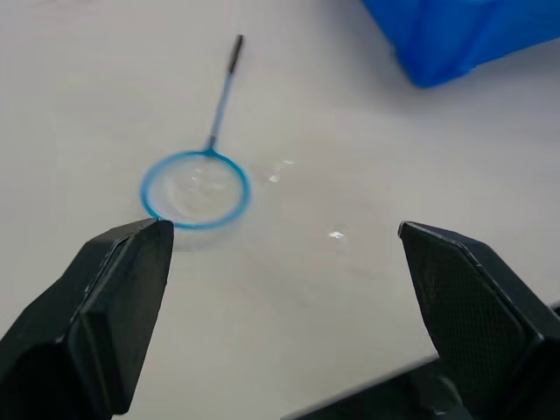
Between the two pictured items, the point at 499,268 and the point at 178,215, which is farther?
the point at 178,215

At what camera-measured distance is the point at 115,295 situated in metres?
0.06

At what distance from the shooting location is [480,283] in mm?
65

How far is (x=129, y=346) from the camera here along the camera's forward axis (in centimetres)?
6.7

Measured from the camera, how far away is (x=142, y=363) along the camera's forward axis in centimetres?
7.4

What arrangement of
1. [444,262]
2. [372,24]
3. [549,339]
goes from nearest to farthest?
[549,339] < [444,262] < [372,24]

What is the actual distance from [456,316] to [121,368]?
2.69 inches

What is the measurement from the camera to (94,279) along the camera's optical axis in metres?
0.06

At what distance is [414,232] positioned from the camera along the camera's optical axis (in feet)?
0.30

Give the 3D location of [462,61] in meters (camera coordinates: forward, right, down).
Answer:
(0.255, 0.140, -0.113)

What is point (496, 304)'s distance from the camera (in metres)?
0.06

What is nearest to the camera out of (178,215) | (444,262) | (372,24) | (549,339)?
(549,339)

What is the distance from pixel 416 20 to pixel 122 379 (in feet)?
0.95

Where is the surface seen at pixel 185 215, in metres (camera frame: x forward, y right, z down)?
(0.218, -0.059, 0.003)

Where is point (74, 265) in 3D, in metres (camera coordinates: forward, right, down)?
(0.065, -0.039, 0.010)

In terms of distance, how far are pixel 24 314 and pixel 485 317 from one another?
0.08 m

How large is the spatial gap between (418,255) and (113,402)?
0.252 feet

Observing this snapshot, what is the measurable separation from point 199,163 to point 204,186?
0.77 inches

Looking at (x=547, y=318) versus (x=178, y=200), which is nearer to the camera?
(x=547, y=318)

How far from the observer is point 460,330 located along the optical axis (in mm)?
71

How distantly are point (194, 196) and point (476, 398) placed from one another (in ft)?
0.63

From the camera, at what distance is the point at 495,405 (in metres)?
0.06
